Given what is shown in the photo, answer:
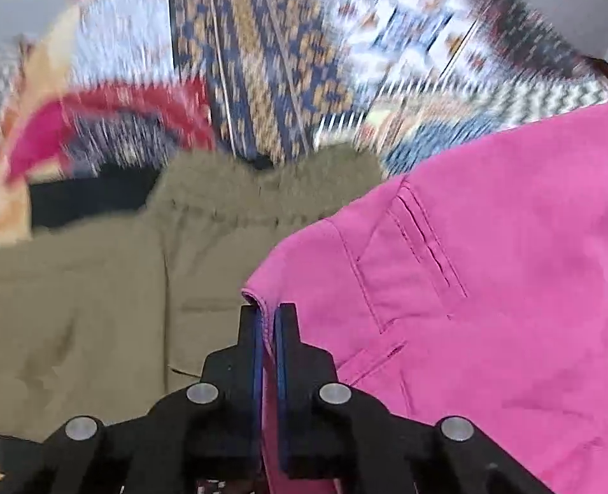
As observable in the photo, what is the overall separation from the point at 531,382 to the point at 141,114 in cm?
36.1

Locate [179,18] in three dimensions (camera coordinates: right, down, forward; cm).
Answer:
(-13.4, -25.2, 36.3)

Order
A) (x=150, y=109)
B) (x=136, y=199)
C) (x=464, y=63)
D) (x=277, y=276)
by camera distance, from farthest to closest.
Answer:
(x=464, y=63) > (x=150, y=109) > (x=136, y=199) > (x=277, y=276)

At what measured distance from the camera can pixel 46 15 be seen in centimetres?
90.6

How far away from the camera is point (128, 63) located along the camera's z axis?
34.3 centimetres

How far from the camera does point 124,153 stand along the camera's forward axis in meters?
0.310

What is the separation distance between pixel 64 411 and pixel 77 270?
0.097 metres

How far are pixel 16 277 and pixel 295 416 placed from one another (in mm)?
245

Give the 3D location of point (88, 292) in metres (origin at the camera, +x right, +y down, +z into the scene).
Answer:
(-0.139, 0.032, 0.227)

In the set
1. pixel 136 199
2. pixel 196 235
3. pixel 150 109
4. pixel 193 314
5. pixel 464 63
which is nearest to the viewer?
pixel 193 314

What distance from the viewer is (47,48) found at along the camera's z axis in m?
0.370

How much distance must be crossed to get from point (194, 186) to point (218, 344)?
0.112 metres

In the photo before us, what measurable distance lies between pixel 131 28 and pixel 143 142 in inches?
5.96

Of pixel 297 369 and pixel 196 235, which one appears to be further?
pixel 196 235

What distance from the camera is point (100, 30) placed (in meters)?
0.347

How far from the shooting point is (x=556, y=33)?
1.252 ft

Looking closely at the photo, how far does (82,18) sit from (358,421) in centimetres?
50.0

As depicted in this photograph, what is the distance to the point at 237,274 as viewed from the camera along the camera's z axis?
0.241 m

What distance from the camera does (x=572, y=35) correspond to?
1423 mm

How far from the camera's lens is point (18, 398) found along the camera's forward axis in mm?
174

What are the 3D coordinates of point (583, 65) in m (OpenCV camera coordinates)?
(0.366, -0.220, 0.366)

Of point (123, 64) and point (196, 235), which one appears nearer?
point (196, 235)

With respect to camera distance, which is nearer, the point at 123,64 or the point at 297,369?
the point at 297,369
